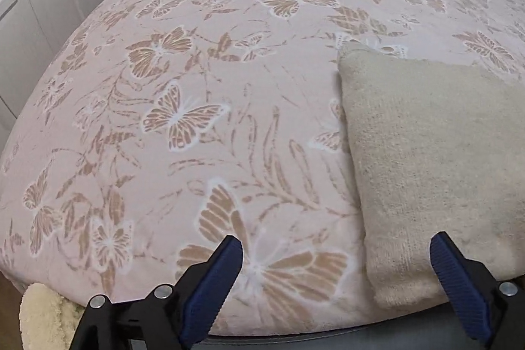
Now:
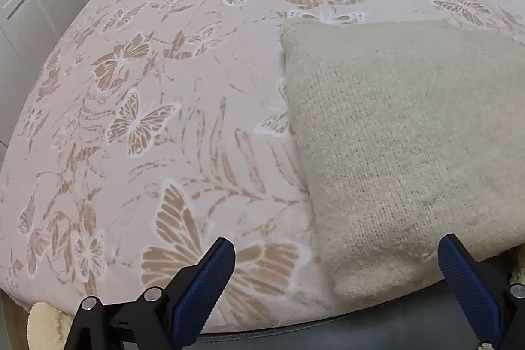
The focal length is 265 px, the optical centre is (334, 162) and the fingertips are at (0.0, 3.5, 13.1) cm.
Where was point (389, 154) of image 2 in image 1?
[439, 192]
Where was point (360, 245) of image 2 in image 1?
[406, 265]
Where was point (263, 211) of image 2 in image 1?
[317, 221]
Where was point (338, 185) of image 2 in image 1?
[391, 211]
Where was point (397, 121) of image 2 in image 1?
[445, 163]
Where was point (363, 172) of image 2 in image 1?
[416, 205]
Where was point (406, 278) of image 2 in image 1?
[435, 292]
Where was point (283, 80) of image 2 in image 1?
[336, 101]
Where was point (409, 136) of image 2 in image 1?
[454, 178]
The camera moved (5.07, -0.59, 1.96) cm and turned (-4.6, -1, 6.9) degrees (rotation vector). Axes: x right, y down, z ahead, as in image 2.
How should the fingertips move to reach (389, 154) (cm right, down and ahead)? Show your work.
Match in image 1: (439, 192)
Lens distortion: too large to triangulate
Depth by eye ≈ 16.0 cm
Right of the camera = (x - centre x) * depth / focal length = (389 - 334) * 16.0 / 265 = 3.3 cm
Down from the camera = (y - centre y) * depth / focal length = (154 - 162) * 16.0 / 265 = -0.5 cm
From the fingertips = (right, down, depth) - fingertips = (3.3, -0.5, 16.0) - (0.0, 3.5, 13.1) = (3.3, -4.0, 2.9) cm
Would closing now pinch that exact spot? no
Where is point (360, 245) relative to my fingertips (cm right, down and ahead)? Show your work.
Match in image 1: (406, 265)
Lens distortion: too large to triangulate
Depth by eye ≈ 14.4 cm
Right of the camera ≈ 1.4 cm
Down from the camera ≈ 4.7 cm
From the fingertips = (right, down, depth) - fingertips = (1.4, 4.7, 14.4) - (0.0, 3.5, 13.1) = (1.4, 1.2, 1.3) cm
Would closing now pinch that exact spot? maybe
